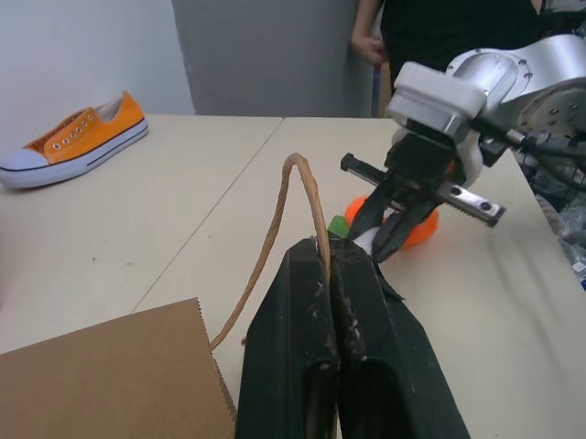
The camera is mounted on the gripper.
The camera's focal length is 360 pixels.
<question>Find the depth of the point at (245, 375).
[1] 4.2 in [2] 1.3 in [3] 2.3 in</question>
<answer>3</answer>
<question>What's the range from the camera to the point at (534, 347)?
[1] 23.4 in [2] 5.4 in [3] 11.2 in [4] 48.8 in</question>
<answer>3</answer>
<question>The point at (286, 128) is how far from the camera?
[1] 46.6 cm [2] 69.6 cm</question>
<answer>2</answer>
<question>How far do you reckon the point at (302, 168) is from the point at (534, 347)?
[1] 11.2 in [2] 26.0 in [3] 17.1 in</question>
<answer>1</answer>
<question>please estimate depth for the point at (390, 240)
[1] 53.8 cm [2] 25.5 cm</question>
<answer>2</answer>
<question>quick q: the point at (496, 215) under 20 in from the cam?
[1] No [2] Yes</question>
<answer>2</answer>
